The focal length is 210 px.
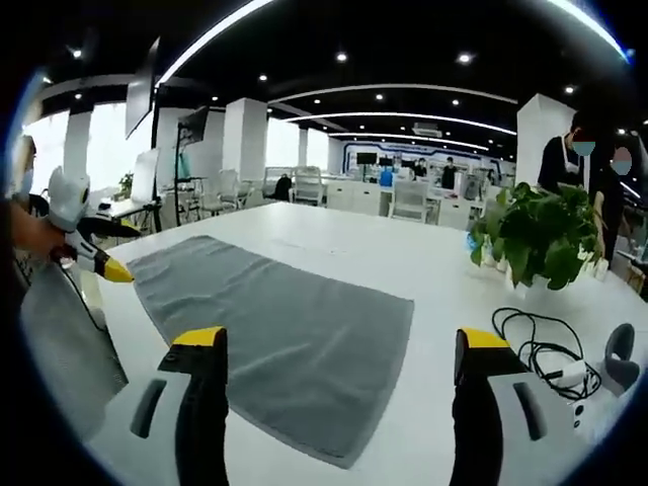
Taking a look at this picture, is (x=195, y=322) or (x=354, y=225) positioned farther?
(x=354, y=225)

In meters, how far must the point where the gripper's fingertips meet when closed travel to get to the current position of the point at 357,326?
0.225

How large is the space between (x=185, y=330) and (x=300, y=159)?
6514mm

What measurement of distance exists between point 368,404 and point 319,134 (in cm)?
682.7

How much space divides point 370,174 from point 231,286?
20.185 ft

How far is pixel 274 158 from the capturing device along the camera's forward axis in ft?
18.266

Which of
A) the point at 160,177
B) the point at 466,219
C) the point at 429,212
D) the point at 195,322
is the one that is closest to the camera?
the point at 195,322

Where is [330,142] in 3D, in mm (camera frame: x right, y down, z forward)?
(-139, -2923, 6209)

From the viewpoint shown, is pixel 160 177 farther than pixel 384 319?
Yes

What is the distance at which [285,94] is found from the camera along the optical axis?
4.119 metres

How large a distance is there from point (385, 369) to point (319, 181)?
303.5cm

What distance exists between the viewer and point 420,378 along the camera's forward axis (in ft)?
0.735

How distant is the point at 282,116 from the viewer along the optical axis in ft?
18.038

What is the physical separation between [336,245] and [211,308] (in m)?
0.440

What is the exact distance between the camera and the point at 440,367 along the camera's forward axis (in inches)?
9.37

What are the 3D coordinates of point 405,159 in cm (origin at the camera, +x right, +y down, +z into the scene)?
(208.1, -228.4, 583.8)

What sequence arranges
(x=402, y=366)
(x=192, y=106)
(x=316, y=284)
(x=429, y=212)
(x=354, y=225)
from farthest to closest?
(x=192, y=106), (x=429, y=212), (x=354, y=225), (x=316, y=284), (x=402, y=366)

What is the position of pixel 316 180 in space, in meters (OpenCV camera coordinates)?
(-0.277, -0.832, 3.117)

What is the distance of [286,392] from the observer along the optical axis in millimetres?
201

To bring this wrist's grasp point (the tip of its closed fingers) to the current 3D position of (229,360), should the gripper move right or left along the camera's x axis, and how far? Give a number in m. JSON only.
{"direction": "left", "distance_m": 0.155}

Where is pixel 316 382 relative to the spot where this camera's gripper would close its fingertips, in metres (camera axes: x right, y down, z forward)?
(-0.034, 0.125, 0.093)

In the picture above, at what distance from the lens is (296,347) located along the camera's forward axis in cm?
27.6

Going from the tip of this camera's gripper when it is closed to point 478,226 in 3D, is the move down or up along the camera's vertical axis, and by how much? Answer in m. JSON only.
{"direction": "up", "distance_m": 0.088}

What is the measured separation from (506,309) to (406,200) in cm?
245.9

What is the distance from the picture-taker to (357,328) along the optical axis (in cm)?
32.6

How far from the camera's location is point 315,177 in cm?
312.1

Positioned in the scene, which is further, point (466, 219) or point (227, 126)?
point (227, 126)
